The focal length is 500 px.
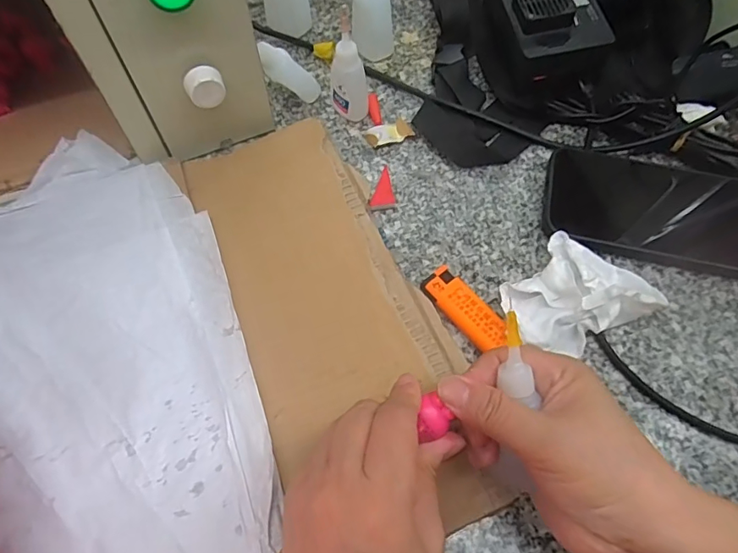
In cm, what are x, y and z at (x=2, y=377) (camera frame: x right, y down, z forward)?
(-22.2, 6.1, 30.0)

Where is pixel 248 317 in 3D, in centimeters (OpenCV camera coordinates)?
(-7.6, 2.6, 31.5)

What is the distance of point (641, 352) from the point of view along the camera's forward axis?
0.322 meters

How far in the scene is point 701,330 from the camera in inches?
12.96

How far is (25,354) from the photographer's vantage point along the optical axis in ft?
1.001

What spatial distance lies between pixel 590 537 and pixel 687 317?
182 millimetres

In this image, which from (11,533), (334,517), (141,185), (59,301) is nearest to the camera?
(334,517)

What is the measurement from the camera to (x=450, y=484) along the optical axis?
0.275 metres

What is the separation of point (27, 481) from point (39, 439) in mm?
22

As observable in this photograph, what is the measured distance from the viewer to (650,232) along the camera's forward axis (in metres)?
0.608

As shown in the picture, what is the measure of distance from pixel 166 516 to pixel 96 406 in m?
0.078

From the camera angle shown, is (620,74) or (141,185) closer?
(141,185)

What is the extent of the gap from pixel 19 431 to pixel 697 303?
43.1cm

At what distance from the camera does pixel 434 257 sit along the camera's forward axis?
35.6 centimetres

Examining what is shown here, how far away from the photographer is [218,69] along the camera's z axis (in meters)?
0.338

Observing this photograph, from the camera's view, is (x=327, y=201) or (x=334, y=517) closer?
(x=334, y=517)

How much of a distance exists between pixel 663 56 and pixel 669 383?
297mm

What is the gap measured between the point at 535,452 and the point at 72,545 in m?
0.235

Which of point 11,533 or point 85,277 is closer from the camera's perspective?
point 11,533

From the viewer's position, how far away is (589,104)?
0.393m

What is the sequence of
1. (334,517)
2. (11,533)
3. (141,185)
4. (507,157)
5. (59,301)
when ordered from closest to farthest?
1. (334,517)
2. (11,533)
3. (59,301)
4. (141,185)
5. (507,157)

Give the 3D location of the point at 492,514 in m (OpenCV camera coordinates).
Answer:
(0.067, 0.129, 0.272)

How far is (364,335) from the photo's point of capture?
1.034 feet
